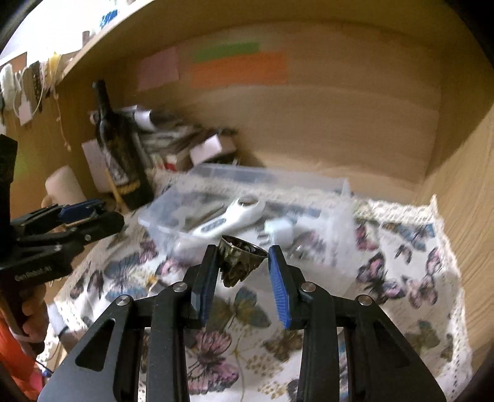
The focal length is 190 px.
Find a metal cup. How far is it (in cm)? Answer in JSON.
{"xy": [240, 257], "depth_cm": 11.2}
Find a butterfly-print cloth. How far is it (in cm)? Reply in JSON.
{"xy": [242, 356], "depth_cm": 14.9}
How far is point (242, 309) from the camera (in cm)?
19.4
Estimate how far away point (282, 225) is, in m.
0.241
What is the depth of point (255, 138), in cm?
38.4
